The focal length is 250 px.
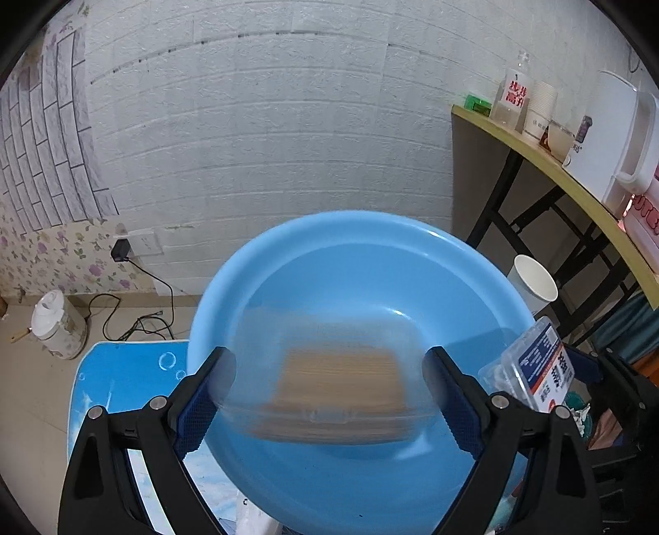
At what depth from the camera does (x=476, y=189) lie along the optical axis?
65.9 centimetres

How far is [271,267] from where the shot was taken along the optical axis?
0.662ft

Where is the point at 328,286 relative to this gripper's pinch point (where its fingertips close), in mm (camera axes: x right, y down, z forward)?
(0, -28, 113)

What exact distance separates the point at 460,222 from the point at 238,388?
2.811 feet

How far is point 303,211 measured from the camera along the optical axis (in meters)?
0.659

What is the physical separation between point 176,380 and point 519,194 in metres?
0.863

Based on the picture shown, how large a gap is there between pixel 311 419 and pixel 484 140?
2.506 ft

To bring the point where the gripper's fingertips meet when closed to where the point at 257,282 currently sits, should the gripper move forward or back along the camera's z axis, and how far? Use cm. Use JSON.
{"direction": "forward", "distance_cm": 6.1}

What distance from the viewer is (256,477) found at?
8.7 centimetres

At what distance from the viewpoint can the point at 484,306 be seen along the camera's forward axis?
0.203 metres

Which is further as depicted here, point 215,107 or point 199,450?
point 215,107

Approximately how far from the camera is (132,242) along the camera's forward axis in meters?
0.613

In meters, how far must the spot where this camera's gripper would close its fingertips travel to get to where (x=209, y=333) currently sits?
0.070

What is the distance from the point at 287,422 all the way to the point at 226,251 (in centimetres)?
71.5

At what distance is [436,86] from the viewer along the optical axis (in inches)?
16.58

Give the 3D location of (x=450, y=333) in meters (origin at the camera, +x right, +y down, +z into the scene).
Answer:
(0.123, 0.055, 0.229)

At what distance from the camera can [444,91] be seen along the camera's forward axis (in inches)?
16.93

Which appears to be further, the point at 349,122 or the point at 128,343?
the point at 349,122

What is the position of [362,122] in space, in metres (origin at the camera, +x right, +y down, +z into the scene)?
(0.076, -0.354, 0.491)

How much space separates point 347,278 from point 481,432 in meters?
0.199

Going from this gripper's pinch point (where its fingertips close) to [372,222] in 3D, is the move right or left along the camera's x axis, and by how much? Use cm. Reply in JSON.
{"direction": "right", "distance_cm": 4.2}

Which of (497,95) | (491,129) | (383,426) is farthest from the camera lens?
(497,95)

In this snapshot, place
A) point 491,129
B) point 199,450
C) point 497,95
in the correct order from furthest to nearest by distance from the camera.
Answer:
point 497,95
point 491,129
point 199,450

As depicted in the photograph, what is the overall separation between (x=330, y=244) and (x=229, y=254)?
588 millimetres

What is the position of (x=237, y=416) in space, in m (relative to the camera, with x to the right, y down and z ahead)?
(-0.034, 0.052, 0.080)

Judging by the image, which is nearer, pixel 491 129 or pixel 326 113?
pixel 491 129

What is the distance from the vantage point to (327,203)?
650 mm
